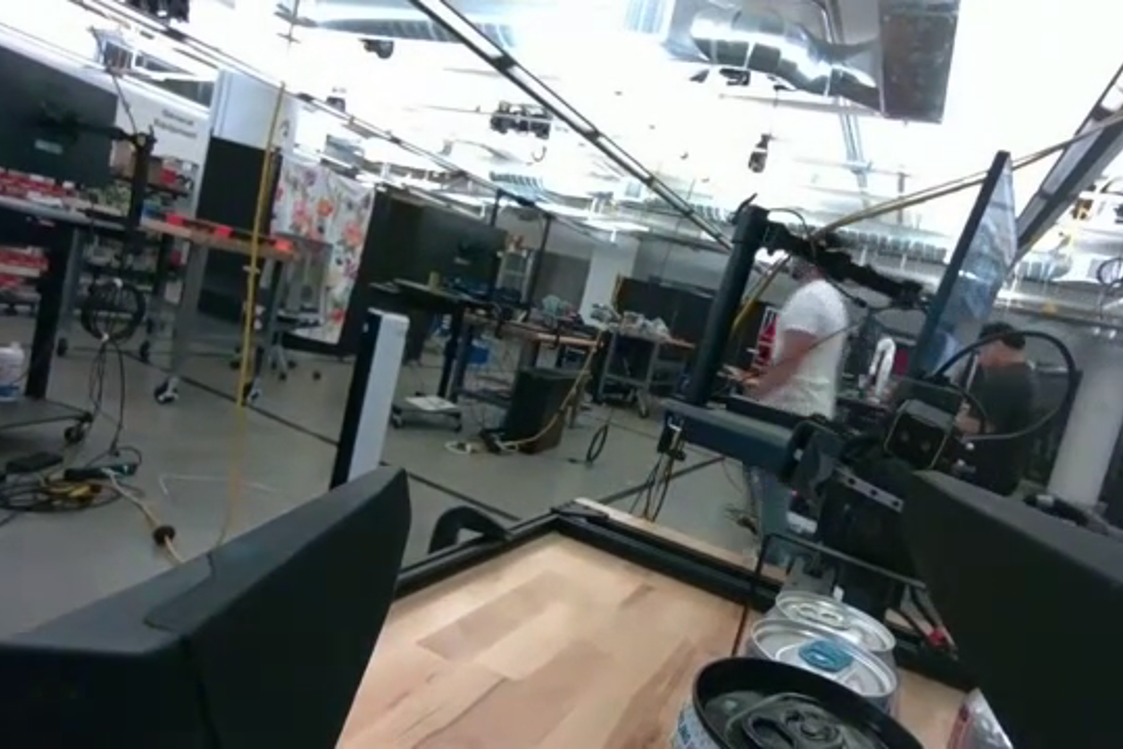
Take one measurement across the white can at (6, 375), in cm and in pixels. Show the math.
Actual size ~ 21.1 cm
Endpoints: (6, 346), (6, 400)
Apparent size = 400 - 346 = 54 px
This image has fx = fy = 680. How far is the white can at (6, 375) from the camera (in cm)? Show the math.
Distance from the camera = focal length * actual size / apparent size = 680 * 21.1 / 54 = 265.7 cm
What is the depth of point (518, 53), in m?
4.186
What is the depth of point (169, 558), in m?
1.960
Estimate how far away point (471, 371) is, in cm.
508.1
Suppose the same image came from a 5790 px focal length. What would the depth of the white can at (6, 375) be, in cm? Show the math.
Distance from the camera = focal length * actual size / apparent size = 5790 * 21.1 / 54 = 2262.4 cm
